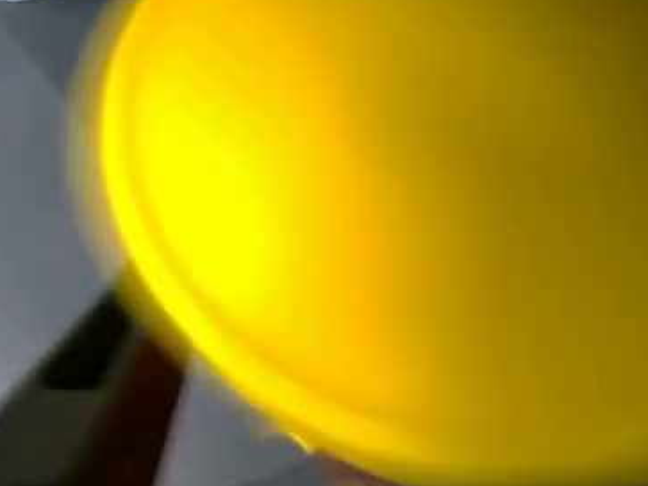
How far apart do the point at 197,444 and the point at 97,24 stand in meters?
0.272

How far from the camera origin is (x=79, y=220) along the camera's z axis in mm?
305

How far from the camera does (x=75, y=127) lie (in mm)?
337

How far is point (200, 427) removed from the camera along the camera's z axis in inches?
9.68

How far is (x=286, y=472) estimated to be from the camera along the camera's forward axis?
233 millimetres

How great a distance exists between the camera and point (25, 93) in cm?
35.5

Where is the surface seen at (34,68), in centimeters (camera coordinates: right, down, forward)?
(-16.9, -10.3, 36.5)

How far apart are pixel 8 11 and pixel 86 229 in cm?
18.8

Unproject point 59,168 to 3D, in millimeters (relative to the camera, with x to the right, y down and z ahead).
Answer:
(-137, -39, 323)

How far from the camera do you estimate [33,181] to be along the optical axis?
32.1 cm

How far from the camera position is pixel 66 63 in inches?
14.35

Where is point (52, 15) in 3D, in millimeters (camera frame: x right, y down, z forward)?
(-170, -144, 390)

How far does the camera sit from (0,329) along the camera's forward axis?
27.8cm

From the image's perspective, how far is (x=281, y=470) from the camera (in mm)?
234
